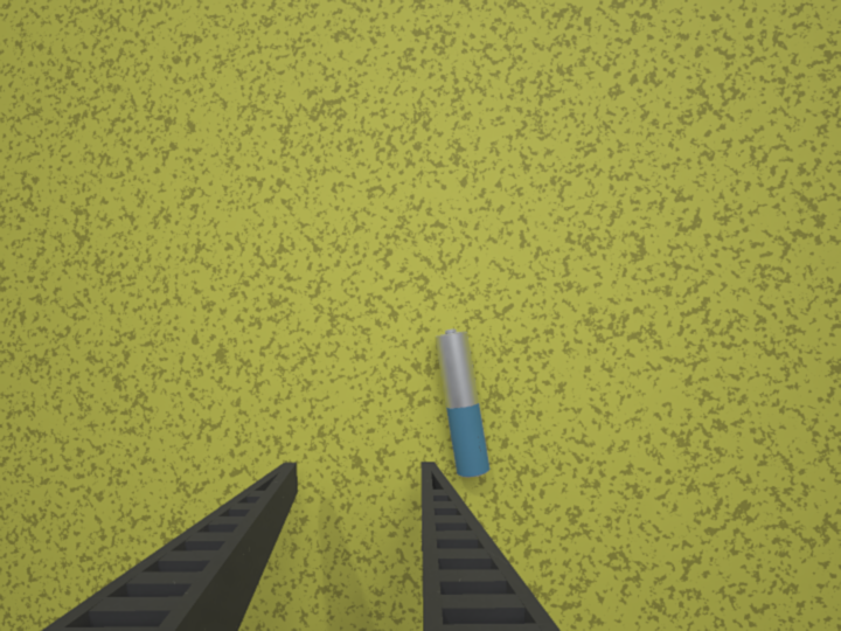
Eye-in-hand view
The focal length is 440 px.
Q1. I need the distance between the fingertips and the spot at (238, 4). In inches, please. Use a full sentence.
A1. From the fingertips, the distance to the spot at (238, 4) comes to 6.7 inches.

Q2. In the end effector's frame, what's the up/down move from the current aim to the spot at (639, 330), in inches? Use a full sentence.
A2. From the hand camera's perspective, the spot at (639, 330) is offset from the gripper centerline by 1.7 inches up.

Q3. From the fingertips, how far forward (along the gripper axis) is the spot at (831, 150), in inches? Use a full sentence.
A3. The approach depth from the fingertips to the spot at (831, 150) is about 0.6 inches.

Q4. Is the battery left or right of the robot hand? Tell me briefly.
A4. The battery lies to the gripper's right.

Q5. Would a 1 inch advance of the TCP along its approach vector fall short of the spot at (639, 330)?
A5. no

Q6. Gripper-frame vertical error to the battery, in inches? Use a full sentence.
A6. In the tool frame, the up-or-down offset from the tool line to the battery is 0.8 inches up.

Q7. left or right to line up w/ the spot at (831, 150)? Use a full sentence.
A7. Relative to the gripper, the spot at (831, 150) is on the right.

